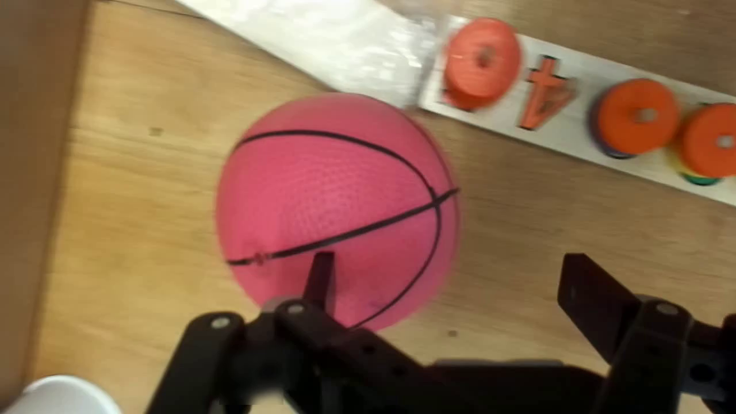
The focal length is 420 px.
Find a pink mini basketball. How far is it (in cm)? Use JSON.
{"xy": [336, 181], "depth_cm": 15.7}
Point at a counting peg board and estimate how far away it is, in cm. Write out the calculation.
Pixel: (558, 133)
Edges: (576, 156), (605, 59)
Size in the image = √((605 - 576)² + (156 - 59)²) = 101 px
True size ≈ 5.5 cm
Distance = focal length · true size / size in the image = 420 · 5.5 / 101 = 22.9 cm
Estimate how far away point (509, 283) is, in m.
0.266
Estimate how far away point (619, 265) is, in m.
0.255
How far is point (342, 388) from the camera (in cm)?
9.4
